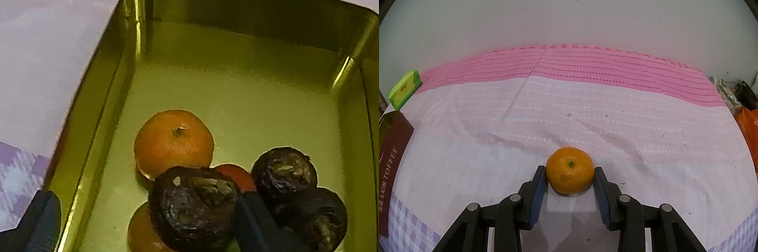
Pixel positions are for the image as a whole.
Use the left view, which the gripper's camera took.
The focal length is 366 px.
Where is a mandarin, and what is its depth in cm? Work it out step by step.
Location: (174, 144)
Edge pixels: (133, 153), (209, 132)
Size in the image = √((209 − 133)² + (153 − 132)²) = 79 px
Physical size ≈ 4.0 cm
Depth = focal length × physical size ÷ size in the image = 366 × 4.0 ÷ 79 = 18.5 cm
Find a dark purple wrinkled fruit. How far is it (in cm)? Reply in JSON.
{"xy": [197, 217], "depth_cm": 13.3}
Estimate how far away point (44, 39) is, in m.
0.260
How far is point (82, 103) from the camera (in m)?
0.178
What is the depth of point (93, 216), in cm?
18.7
